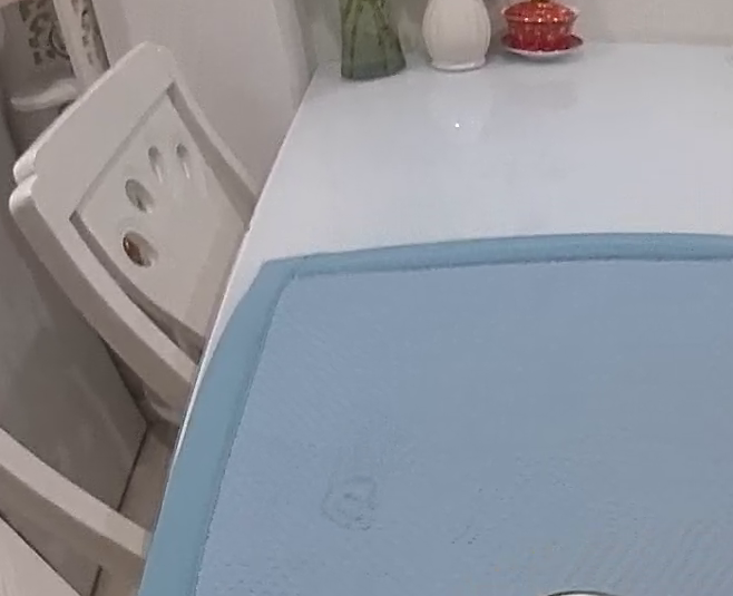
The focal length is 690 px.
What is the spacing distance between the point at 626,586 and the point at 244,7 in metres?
0.752

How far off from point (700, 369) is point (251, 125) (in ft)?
2.174

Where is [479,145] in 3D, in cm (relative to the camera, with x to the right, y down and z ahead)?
(11.1, -16.0, 69.0)

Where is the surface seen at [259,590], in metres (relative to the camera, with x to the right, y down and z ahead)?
(-0.059, 0.145, 0.322)

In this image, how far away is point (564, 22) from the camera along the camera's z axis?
2.793 ft

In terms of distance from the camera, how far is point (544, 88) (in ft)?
2.625

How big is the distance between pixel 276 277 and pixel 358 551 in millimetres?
260

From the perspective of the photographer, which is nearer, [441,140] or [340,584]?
[340,584]

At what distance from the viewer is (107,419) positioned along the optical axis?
130.8 cm

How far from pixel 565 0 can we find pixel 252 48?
1.482ft

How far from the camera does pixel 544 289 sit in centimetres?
47.2

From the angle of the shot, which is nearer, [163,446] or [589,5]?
[589,5]

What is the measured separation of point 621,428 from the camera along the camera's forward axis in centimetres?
36.3

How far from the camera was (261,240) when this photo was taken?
2.011 ft

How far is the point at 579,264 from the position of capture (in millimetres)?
488

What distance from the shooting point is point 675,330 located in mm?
419

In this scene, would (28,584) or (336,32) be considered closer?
(28,584)
